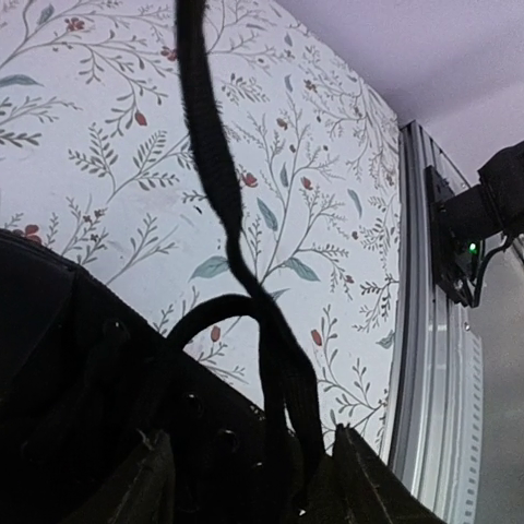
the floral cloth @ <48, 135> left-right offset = Left by 104 mm.
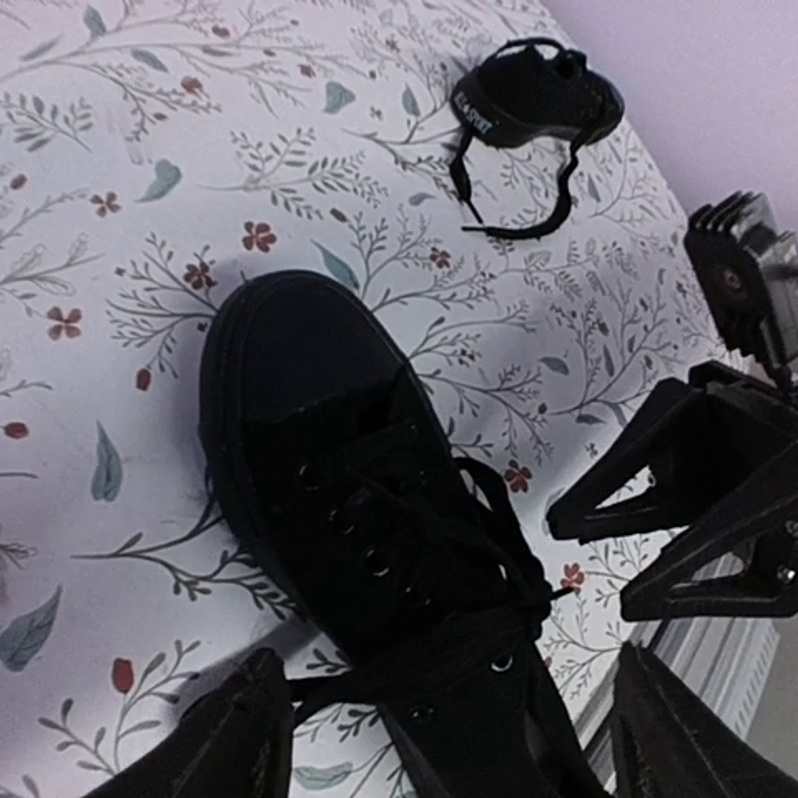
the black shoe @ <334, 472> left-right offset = Left by 35 mm.
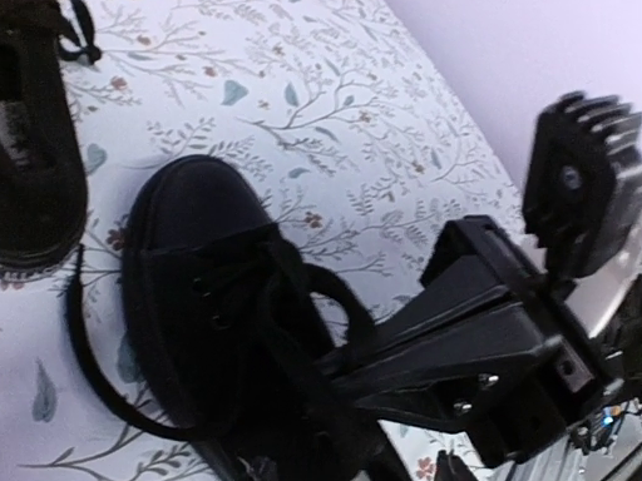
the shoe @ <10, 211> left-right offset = Left by 130 mm.
